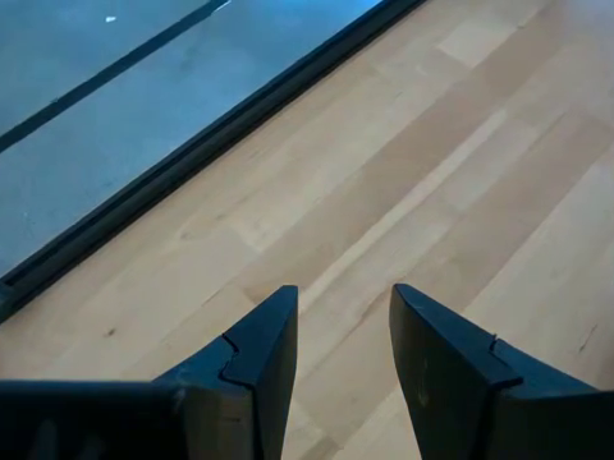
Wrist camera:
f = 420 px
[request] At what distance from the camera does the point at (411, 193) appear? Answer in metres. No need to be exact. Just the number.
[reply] 0.35
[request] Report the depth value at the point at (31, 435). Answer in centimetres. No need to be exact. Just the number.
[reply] 4
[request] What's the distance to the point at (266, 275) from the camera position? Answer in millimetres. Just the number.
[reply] 325
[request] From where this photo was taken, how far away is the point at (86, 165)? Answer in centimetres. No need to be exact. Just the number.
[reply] 144
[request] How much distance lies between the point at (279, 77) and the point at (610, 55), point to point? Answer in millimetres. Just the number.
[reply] 333
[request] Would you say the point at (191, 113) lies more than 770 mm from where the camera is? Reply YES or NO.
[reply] YES
